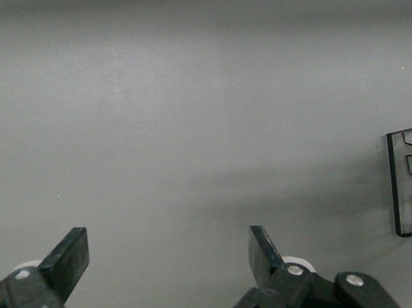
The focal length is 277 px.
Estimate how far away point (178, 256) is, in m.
0.588
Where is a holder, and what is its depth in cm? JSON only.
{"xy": [399, 181], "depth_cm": 57.8}
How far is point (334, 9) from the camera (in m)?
0.543
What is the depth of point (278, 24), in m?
0.545
